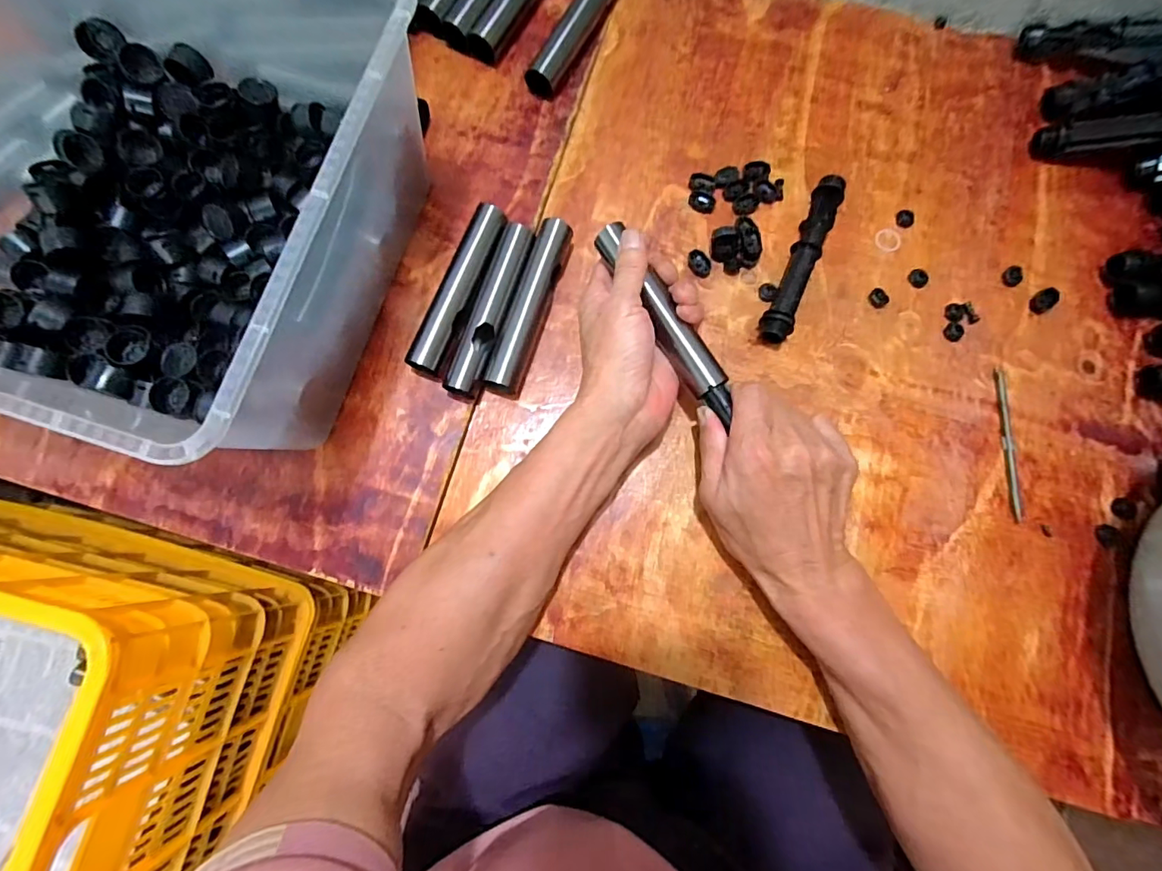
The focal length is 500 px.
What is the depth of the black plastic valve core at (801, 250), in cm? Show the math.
Edges: (834, 174), (768, 344)
True size ~ 14.4 cm
Size in the image = sqrt((834 - 768)**2 + (344 - 174)**2) = 182 px
Depth = focal length * true size / size in the image = 500 * 14.4 / 182 = 39.6 cm
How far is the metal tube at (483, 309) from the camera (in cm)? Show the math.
Edges: (520, 224), (456, 394)
True size ~ 14.2 cm
Size in the image = sqrt((520 - 456)**2 + (394 - 224)**2) = 182 px
Depth = focal length * true size / size in the image = 500 * 14.2 / 182 = 39.0 cm
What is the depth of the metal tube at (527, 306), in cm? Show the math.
Edges: (563, 221), (497, 392)
True size ~ 14.3 cm
Size in the image = sqrt((563 - 497)**2 + (392 - 221)**2) = 183 px
Depth = focal length * true size / size in the image = 500 * 14.3 / 183 = 39.1 cm
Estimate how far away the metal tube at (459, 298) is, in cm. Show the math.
Edges: (493, 205), (419, 372)
True size ~ 14.3 cm
Size in the image = sqrt((493 - 419)**2 + (372 - 205)**2) = 183 px
Depth = focal length * true size / size in the image = 500 * 14.3 / 183 = 39.1 cm
